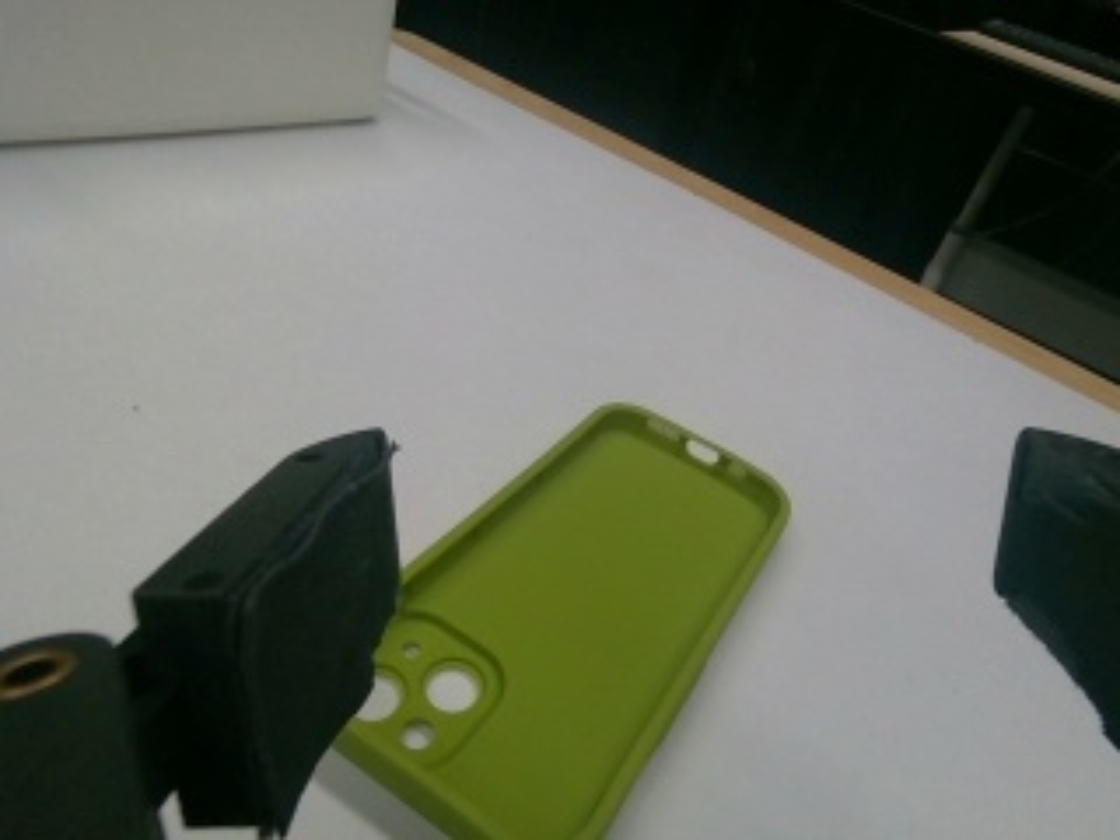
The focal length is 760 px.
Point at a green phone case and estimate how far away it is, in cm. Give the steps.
Location: (575, 593)
Edges: (429, 552), (684, 697)
Size in pixels = sqrt((684 - 429)**2 + (697 - 552)**2) = 293 px
Physical size ~ 7.6 cm
Depth = focal length * physical size / size in pixels = 760 * 7.6 / 293 = 19.7 cm
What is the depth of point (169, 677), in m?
0.062
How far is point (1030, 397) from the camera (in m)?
0.394
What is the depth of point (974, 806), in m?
0.194
